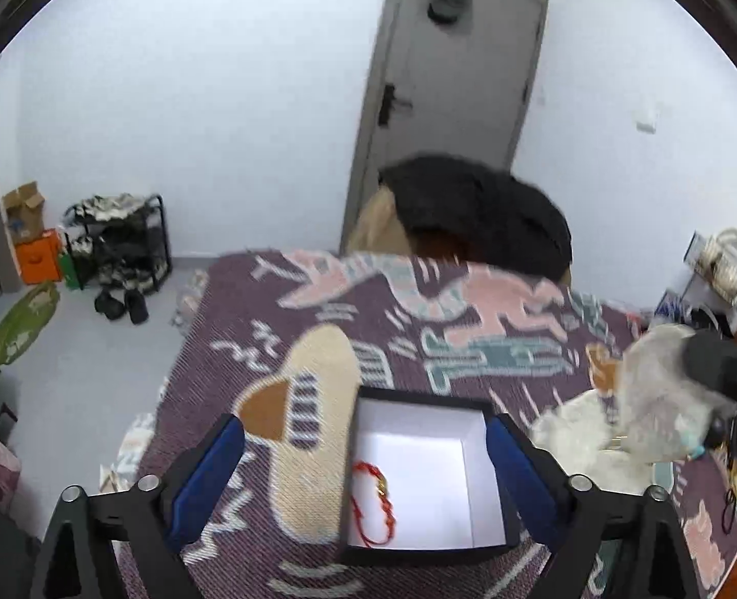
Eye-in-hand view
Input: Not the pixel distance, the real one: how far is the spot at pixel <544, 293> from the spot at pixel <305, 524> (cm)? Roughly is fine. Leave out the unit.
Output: 49
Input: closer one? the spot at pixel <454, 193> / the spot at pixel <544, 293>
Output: spot at pixel <544, 293>
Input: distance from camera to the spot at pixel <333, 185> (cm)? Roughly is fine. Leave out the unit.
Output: 158
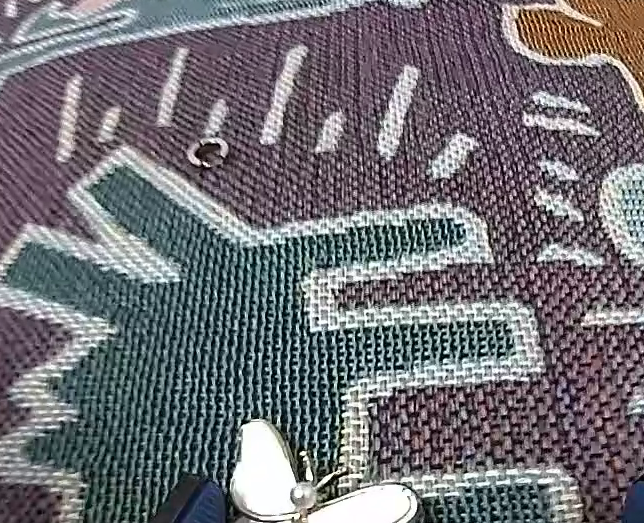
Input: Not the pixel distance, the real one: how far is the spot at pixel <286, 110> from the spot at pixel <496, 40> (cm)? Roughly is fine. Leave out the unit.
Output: 9
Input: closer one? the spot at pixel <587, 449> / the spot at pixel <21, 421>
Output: spot at pixel <587, 449>
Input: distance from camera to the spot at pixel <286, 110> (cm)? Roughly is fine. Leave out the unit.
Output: 21
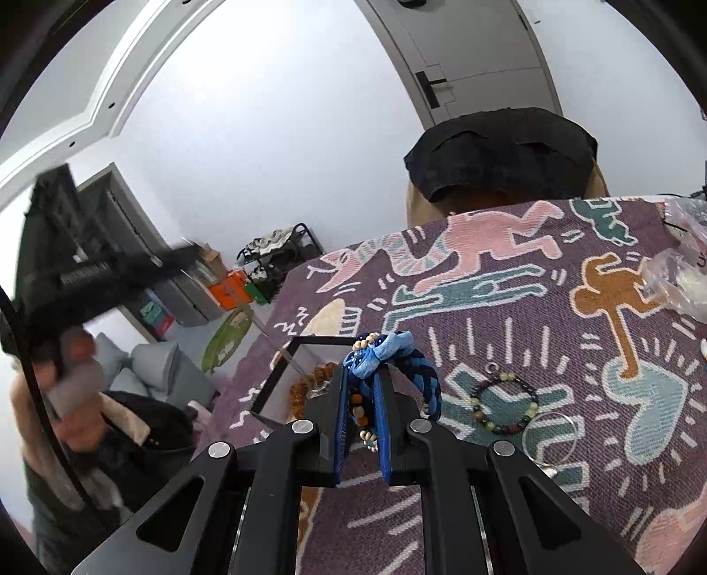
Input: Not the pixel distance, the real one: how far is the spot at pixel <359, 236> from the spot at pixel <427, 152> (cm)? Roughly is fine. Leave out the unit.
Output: 138
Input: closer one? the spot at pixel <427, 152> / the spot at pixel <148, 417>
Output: spot at pixel <427, 152>
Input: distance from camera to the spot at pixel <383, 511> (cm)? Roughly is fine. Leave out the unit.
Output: 19
